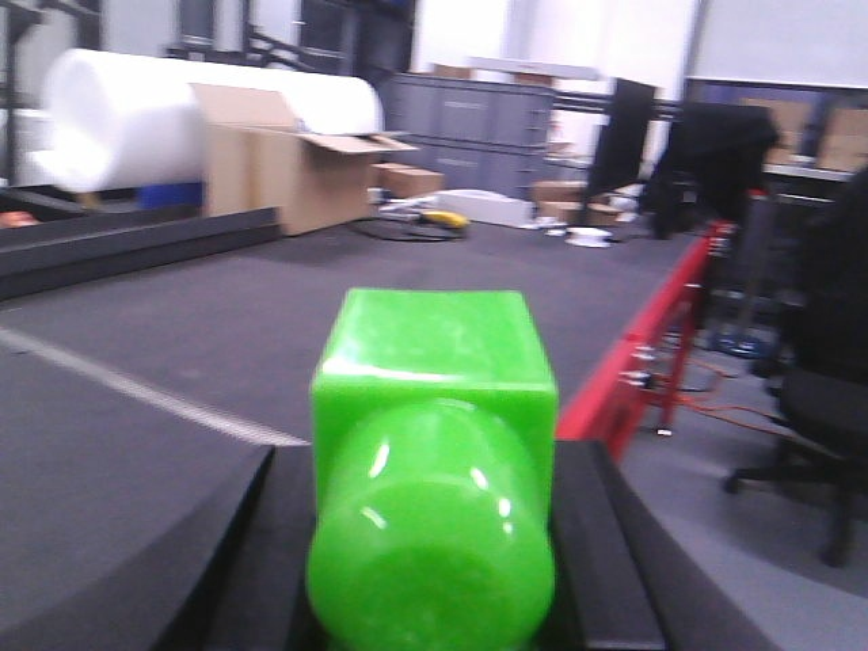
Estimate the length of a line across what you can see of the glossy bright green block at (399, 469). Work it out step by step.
Physical size ≈ 3.3 cm
Edges: (314, 469), (552, 471)
Size in pixels = √((552 - 314)² + (471 - 469)²) = 238 px
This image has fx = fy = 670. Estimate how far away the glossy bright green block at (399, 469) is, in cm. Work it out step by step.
Depth = focal length × physical size / size in pixels = 670 × 3.3 / 238 = 9.3 cm
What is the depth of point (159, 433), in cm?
74.3
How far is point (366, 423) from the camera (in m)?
0.091
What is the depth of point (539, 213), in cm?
219.1
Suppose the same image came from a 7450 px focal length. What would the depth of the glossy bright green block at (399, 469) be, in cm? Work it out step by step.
Depth = focal length × physical size / size in pixels = 7450 × 3.3 / 238 = 103.3 cm
